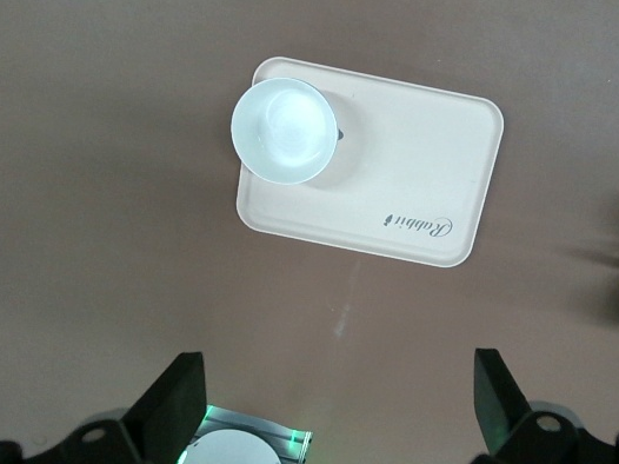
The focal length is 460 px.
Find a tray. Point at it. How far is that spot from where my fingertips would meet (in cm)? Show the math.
Where the fingertips would meet: pixel (342, 358), depth ≈ 16.4 cm
Tray: pixel (399, 193), depth ≈ 57.8 cm
Ahead = object depth - fingertip depth = 57.8 - 16.4 = 41.4 cm
Right of the fingertips ≈ 4.6 cm
Down from the fingertips ≈ -5.3 cm
Straight-line distance = sqrt(ahead^2 + right^2 + down^2) = sqrt(41.4^2 + 4.6^2 + (-5.3)^2) = 42.0 cm
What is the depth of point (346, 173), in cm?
57.3
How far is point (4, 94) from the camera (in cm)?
56.5
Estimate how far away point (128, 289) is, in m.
0.623
